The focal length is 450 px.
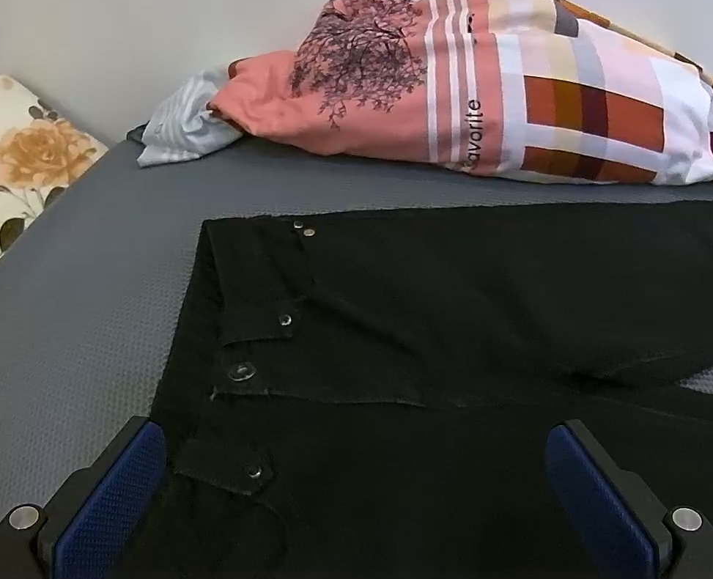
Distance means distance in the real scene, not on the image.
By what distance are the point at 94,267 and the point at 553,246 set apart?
1.450 ft

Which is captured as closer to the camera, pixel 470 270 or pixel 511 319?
pixel 511 319

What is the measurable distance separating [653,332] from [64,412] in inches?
17.96

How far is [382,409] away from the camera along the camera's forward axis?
0.27 meters

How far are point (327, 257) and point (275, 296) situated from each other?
0.06 meters

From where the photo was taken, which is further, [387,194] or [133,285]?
[387,194]

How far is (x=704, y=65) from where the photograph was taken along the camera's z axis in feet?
1.47

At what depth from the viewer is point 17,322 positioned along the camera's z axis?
0.36m

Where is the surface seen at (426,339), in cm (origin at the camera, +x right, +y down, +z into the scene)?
(4.7, 3.4, 29.8)

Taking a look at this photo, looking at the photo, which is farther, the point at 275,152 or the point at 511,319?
the point at 275,152

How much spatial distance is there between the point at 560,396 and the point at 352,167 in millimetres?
346

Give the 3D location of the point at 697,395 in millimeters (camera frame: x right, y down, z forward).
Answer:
(242, 75, 246)

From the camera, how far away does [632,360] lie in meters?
0.27

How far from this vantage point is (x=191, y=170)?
20.94 inches

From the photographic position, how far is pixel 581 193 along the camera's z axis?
17.36 inches

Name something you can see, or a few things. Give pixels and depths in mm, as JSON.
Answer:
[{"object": "grey table", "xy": [59, 305], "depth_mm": 374}]

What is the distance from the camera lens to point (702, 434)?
221mm

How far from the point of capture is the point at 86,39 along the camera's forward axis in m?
0.58
